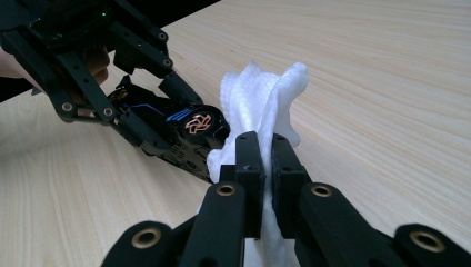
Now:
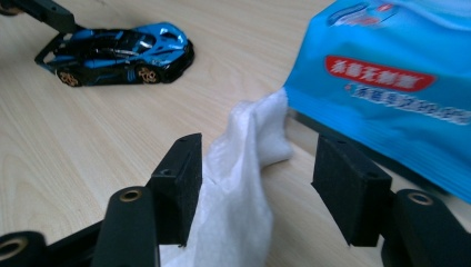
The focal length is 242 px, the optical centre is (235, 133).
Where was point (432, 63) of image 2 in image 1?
out of view
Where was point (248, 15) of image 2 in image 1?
[369, 115]
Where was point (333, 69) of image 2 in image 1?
out of view
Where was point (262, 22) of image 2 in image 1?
[396, 133]
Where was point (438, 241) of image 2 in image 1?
on the gripper
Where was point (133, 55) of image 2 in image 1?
hidden
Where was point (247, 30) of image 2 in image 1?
[376, 144]
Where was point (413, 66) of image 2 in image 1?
out of view
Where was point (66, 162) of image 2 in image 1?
out of view
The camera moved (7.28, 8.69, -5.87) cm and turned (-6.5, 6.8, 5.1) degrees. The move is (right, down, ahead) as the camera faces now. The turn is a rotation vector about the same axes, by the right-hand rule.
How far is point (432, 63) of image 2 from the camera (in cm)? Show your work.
In image 1: out of view, so can't triangulate
Depth by eye ~ 10.3 cm
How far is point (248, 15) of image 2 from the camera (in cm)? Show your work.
In image 1: (369, 115)
Lens distortion: small
Corrected for the turn = (369, 115) rotated by (6.5, -6.8, -5.1) degrees = (332, 79)
Shift in x = 332 - 248 = 84 px
Pixels from centre = 332 - 235 = 97 px
Depth = (focal length * move right - pixels from centre * move ahead) / shift = (242 * 7.28 - 97 * (-5.87)) / 84 = (1761.76 - (-569.39)) / 84 = 2331.15 / 84 = 27.8 cm
